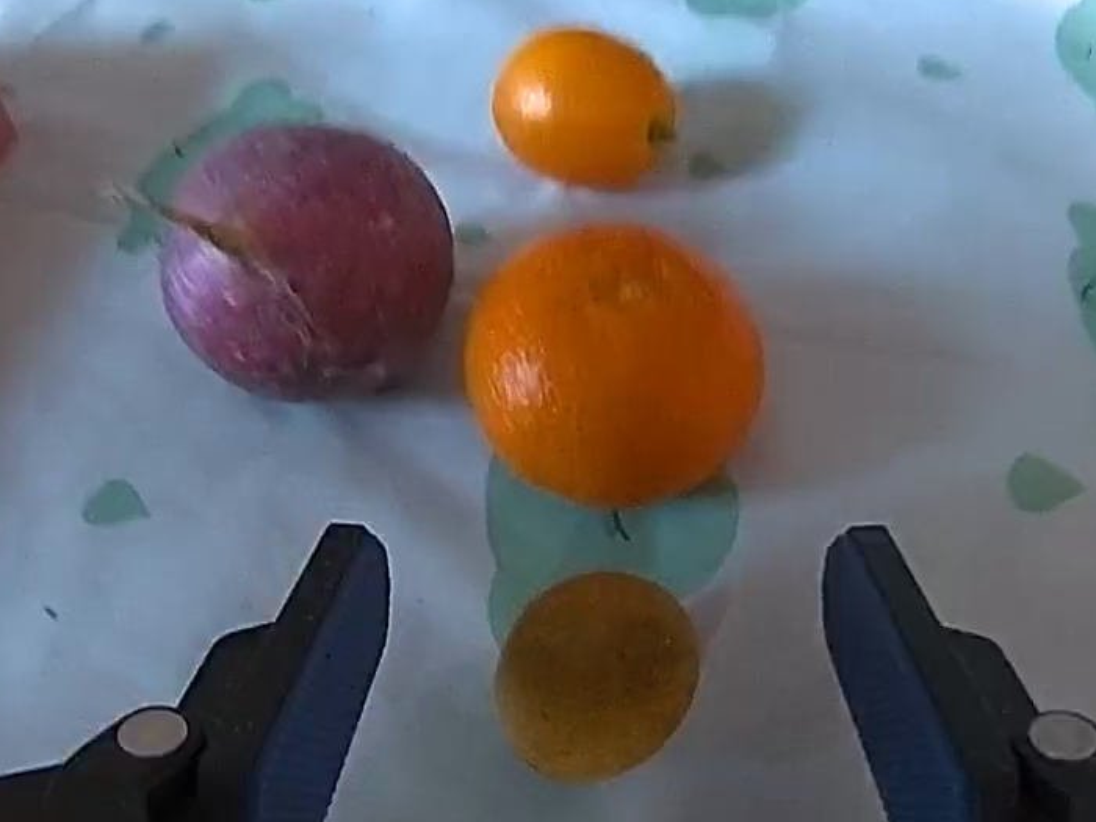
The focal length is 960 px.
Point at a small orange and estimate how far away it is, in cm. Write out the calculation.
Location: (583, 108)
Edge pixels: (498, 73), (671, 145)
Apparent span = √((671 - 498)² + (145 - 73)²) = 187 px
Actual span ≈ 4.1 cm
Distance = focal length × actual span / apparent span = 960 × 4.1 / 187 = 21.0 cm
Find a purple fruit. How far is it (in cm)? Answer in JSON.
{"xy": [309, 262], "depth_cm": 14.1}
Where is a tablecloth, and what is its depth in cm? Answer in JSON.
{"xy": [904, 191], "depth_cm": 20.7}
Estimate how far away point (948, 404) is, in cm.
16.4
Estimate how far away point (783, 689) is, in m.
0.130
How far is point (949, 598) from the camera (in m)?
0.138
